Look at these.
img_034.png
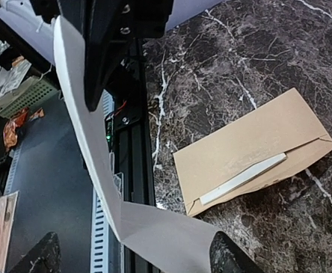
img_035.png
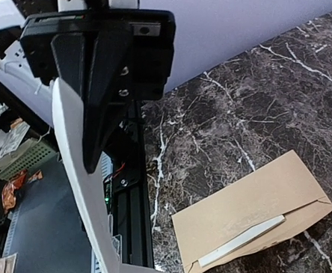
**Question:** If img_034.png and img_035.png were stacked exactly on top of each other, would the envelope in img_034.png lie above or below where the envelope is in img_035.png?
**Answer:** above

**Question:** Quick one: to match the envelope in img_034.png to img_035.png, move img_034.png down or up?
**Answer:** down

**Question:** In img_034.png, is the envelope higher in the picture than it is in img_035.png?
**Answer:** yes

